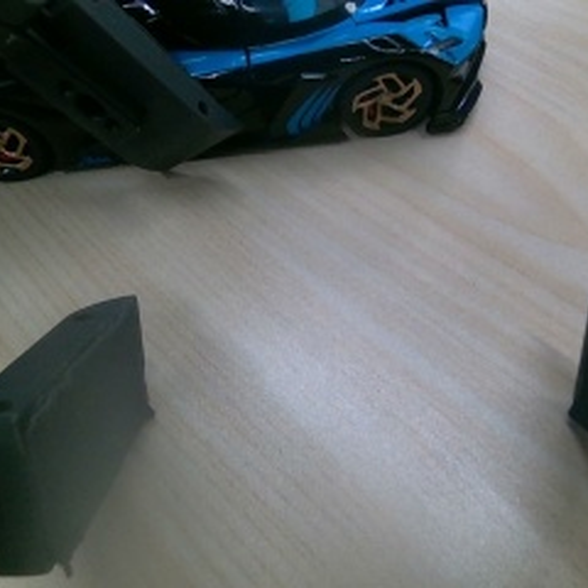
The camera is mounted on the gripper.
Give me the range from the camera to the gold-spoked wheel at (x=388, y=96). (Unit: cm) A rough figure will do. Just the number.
12
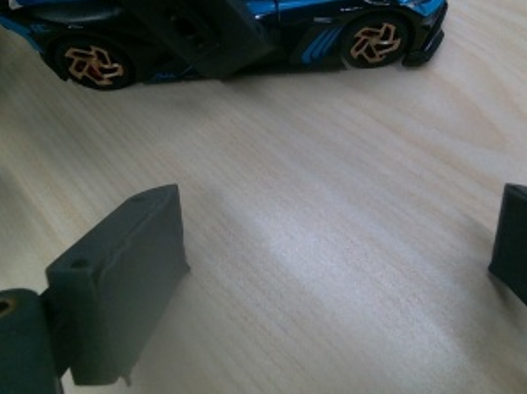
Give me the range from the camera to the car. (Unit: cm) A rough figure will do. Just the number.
11
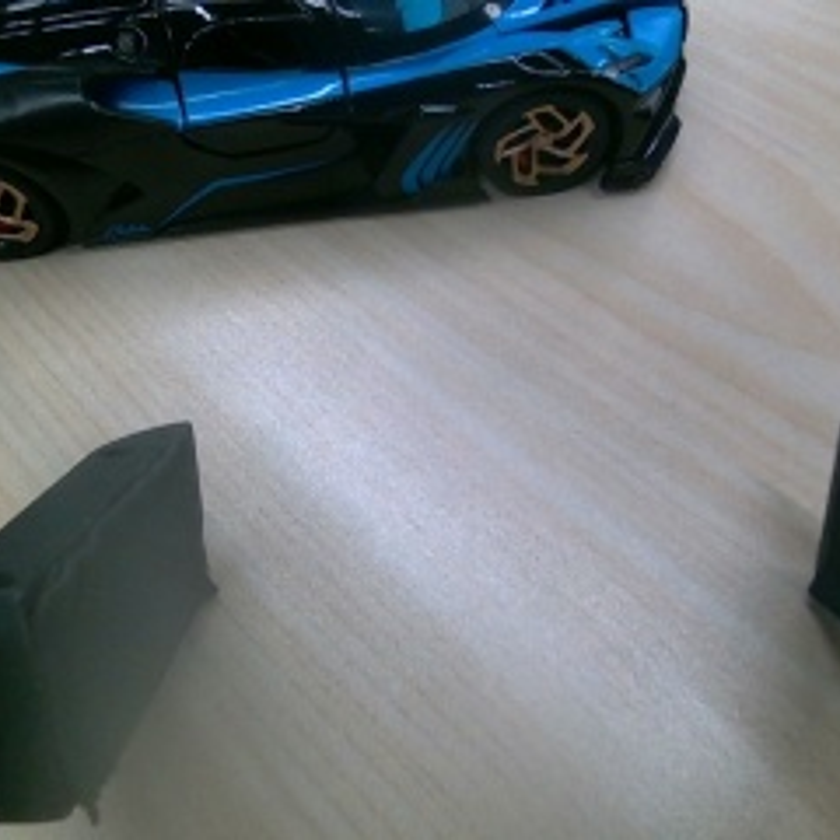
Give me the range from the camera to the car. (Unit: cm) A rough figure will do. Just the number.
11
